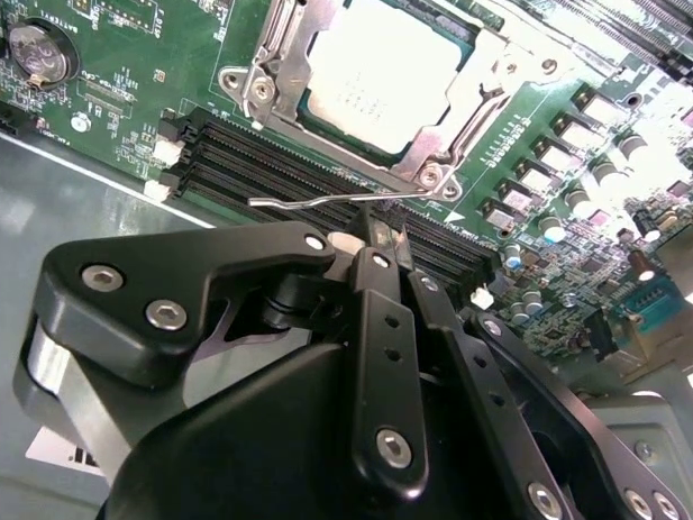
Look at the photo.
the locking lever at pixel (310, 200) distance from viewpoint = 19 centimetres
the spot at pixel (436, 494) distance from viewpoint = 7 centimetres
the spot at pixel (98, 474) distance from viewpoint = 12 centimetres
